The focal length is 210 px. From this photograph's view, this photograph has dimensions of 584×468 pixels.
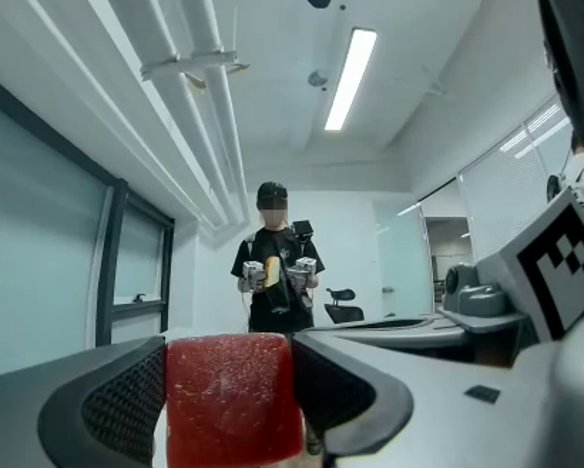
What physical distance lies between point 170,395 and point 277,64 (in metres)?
2.643

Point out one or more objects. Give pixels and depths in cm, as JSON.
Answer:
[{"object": "meat", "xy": [232, 401], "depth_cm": 9.3}]

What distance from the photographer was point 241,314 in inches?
107.20

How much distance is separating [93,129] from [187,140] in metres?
0.570

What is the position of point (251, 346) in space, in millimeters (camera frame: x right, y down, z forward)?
(-19, 60, 105)

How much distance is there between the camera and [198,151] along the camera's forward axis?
1273 mm

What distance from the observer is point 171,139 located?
111.9cm

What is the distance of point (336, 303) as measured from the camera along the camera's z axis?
7.654 feet

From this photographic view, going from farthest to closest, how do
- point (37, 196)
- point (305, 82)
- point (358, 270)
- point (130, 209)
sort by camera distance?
point (358, 270), point (305, 82), point (130, 209), point (37, 196)

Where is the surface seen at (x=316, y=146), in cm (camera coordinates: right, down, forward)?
(45.7, -146.0, 357.6)

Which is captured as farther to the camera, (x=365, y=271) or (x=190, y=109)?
(x=365, y=271)

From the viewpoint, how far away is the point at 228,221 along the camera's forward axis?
2943mm

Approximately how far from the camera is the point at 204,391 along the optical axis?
0.090 metres

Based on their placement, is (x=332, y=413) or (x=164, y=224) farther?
(x=164, y=224)

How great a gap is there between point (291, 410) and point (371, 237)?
334.7 cm

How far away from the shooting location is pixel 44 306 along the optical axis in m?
0.540

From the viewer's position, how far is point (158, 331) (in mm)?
1698

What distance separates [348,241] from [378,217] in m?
0.640
